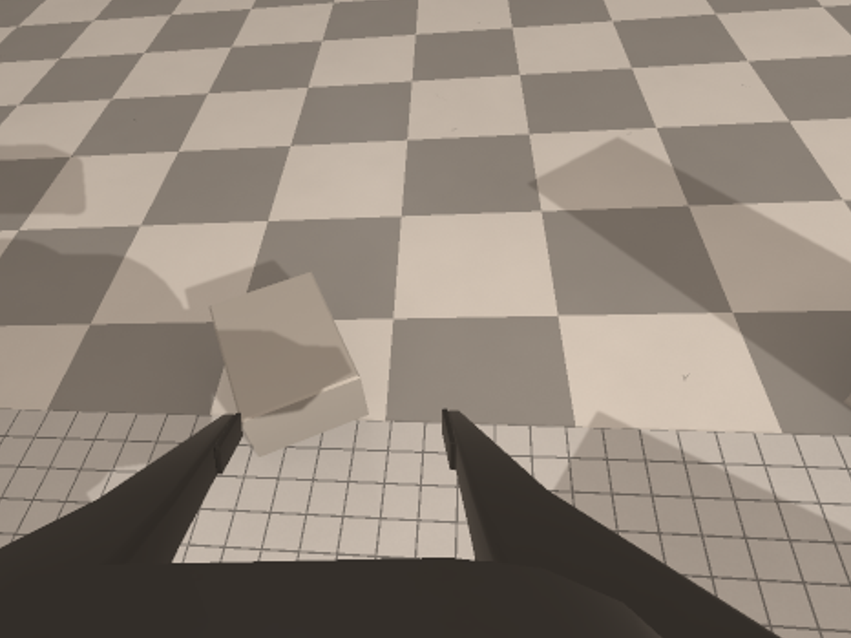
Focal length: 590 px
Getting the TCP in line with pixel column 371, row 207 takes 0.1 inches right and 1.4 inches up.
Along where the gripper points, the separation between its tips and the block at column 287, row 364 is 2.0 inches.
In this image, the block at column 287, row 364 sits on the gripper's left.
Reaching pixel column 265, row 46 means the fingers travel 2.5 inches left, 4.9 inches up and 11.2 inches forward.
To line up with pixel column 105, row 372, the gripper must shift left.
